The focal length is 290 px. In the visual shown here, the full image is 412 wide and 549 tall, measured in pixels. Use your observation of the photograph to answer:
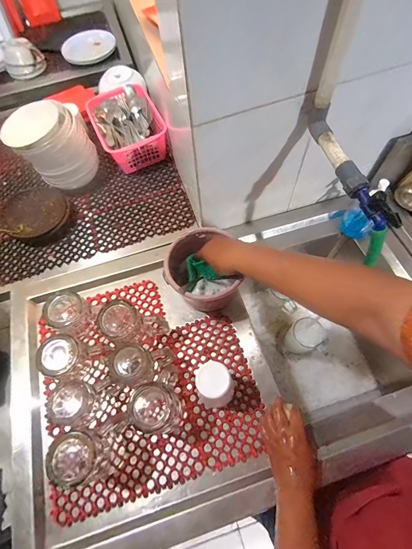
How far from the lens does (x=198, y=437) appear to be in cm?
58.2

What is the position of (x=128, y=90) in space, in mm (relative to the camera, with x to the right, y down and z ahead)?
(-242, -573, 884)

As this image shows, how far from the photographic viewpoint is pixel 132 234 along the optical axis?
0.81m

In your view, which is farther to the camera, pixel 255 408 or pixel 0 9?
pixel 0 9

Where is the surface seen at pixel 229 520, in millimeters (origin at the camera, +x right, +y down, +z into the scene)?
(43, 449, 521)

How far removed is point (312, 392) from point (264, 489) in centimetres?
39.9

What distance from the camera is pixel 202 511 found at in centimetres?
52.1

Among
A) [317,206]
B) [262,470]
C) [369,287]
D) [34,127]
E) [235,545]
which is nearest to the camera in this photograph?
[369,287]

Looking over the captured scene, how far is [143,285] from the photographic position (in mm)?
737

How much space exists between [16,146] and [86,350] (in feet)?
1.79

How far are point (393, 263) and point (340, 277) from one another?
462 millimetres

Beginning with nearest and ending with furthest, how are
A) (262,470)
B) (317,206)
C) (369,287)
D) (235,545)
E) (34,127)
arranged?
(369,287) < (262,470) < (34,127) < (317,206) < (235,545)

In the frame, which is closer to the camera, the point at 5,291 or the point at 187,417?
the point at 187,417

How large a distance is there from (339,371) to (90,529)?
75.0 centimetres

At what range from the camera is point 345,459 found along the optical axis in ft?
1.79

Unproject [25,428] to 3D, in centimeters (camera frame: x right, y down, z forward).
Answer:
(-37.2, 31.5, 58.0)

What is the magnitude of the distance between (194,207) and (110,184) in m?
0.29

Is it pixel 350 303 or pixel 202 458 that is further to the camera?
pixel 202 458

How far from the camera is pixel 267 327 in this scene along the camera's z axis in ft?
3.21

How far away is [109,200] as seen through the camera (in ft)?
2.85

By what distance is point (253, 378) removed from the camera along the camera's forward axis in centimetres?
62.9

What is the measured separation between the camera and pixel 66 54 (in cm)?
126.6

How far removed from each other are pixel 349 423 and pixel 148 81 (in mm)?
1244
